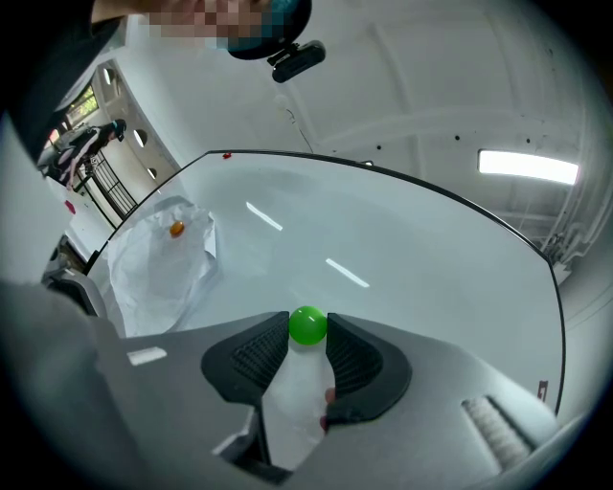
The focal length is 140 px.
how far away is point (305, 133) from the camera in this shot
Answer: 1.73 m.
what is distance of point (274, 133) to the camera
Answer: 1.69 m.
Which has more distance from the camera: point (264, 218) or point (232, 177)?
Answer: Point (232, 177).
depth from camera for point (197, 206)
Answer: 0.24 m.
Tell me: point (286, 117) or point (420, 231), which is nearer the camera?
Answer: Point (420, 231).
